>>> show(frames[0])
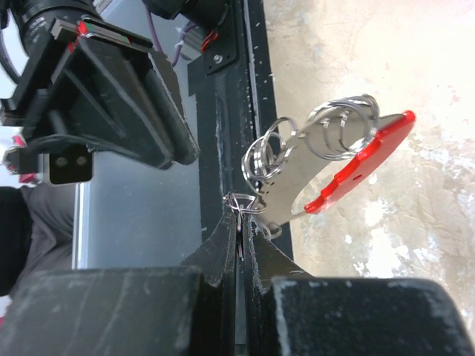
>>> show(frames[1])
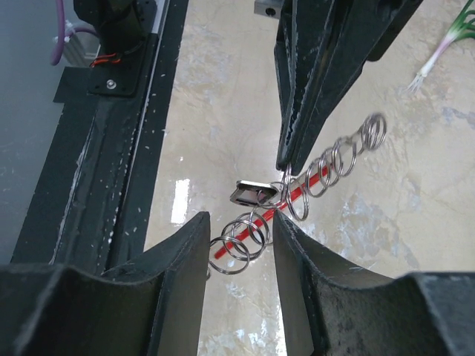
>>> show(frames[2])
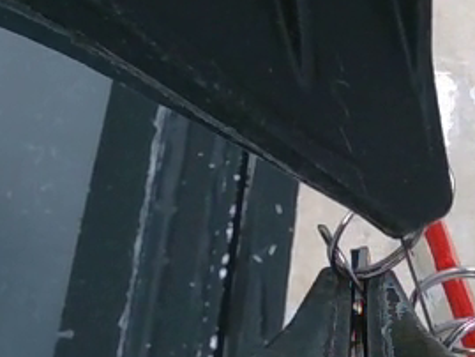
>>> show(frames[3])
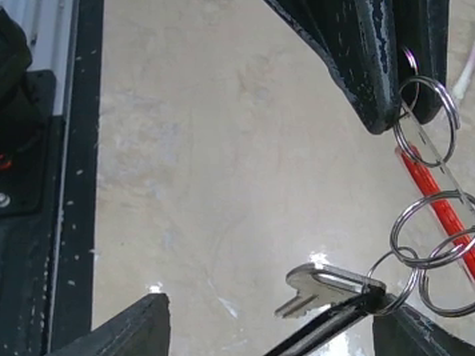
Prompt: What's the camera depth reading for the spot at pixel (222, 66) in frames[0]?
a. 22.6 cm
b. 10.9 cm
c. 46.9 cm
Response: c

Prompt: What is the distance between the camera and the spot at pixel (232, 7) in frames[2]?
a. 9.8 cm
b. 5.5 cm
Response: a

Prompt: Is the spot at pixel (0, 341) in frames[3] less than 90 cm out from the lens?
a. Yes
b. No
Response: a

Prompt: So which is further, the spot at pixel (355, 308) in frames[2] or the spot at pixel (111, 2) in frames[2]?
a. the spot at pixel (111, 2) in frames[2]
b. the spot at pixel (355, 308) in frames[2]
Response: b

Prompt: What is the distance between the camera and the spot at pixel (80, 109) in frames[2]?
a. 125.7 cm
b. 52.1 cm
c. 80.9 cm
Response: b

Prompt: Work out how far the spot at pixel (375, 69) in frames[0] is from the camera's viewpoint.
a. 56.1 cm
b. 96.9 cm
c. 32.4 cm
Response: c

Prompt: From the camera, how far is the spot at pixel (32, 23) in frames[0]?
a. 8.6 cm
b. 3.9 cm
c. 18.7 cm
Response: c

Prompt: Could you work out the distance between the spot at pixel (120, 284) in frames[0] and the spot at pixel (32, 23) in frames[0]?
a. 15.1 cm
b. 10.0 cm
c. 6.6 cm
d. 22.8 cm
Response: d

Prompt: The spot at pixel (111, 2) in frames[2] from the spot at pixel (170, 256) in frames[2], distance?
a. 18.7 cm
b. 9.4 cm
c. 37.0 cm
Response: c

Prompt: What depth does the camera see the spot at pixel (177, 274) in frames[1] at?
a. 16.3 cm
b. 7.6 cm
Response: b

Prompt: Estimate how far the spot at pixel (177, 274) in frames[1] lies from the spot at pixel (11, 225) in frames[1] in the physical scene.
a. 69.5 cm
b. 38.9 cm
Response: b

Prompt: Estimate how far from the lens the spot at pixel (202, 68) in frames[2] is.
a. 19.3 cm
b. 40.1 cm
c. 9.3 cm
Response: c

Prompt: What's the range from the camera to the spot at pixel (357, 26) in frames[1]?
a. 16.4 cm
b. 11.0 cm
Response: b

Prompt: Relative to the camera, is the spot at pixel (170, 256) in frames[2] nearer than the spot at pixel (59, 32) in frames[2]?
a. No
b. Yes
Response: a

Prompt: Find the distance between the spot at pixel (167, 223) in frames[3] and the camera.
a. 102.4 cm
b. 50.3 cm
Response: b

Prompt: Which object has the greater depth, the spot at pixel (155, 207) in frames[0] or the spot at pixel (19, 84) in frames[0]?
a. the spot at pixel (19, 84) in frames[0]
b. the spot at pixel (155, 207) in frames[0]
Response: b

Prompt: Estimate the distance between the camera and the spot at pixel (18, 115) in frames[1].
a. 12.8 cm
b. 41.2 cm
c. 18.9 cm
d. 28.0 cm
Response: b

